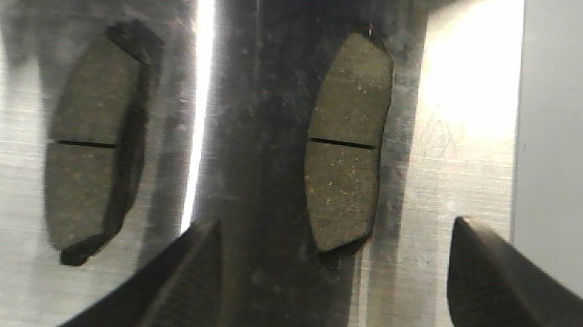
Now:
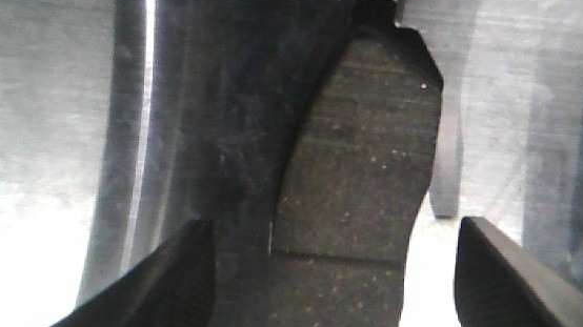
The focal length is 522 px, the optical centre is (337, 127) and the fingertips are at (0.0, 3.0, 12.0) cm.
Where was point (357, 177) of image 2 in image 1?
[351, 97]
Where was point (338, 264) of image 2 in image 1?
[342, 145]
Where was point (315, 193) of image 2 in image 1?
[330, 106]
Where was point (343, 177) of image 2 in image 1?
[345, 96]
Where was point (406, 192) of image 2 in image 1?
[376, 106]
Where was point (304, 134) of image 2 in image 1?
[326, 75]
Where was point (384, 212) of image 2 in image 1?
[366, 116]
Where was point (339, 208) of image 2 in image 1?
[343, 114]
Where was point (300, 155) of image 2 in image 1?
[324, 85]
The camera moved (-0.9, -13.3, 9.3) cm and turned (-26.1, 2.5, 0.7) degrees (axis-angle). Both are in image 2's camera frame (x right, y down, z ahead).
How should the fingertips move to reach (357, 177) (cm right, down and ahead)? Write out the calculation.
In image 1: (351, 97)
Lens distortion: small
Without the rotation = (351, 97) rotated by (26.1, -2.5, -0.7) degrees = (326, -167)
Shift in y = -167 - 177 = -344 px
Pixels from centre = -167 - 127 = -294 px
Depth = (focal length * move down - pixels from centre * move ahead) / shift = (522 * (-13.3) - (-294) * 9.3) / (-344) = (-6942.6 - (-2734.2)) / (-344) = -4208.4 / (-344) = 12.2 cm
Right of the camera = (x - centre x) * depth / focal length = (357 - 337) * 12.2 / 522 = 0.5 cm
Down from the camera = (y - centre y) * depth / focal length = (177 - 127) * 12.2 / 522 = 1.2 cm
From the fingertips = (right, down, depth) - fingertips = (0.5, 1.2, 12.2) - (0.0, 3.0, 12.0) = (0.5, -1.8, 0.2) cm
Is that point where the fingertips would close? maybe
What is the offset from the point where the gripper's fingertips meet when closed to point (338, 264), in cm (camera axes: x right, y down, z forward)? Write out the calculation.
In image 1: (342, 145)
Lens distortion: small
Without the rotation = (342, 145) rotated by (26.1, -2.5, -0.7) degrees = (317, -107)
Shift in y = -107 - 264 = -371 px
Pixels from centre = -107 - 127 = -234 px
Depth = (focal length * move down - pixels from centre * move ahead) / shift = (522 * (-13.3) - (-234) * 9.3) / (-371) = (-6942.6 - (-2176.2)) / (-371) = -4766.4 / (-371) = 12.8 cm
Right of the camera = (x - centre x) * depth / focal length = (338 - 337) * 12.8 / 522 = 0.0 cm
Down from the camera = (y - centre y) * depth / focal length = (264 - 127) * 12.8 / 522 = 3.4 cm
From the fingertips = (right, down, depth) - fingertips = (0.0, 3.4, 12.8) - (0.0, 3.0, 12.0) = (0.0, 0.4, 0.8) cm
Is that point where the fingertips would close? maybe
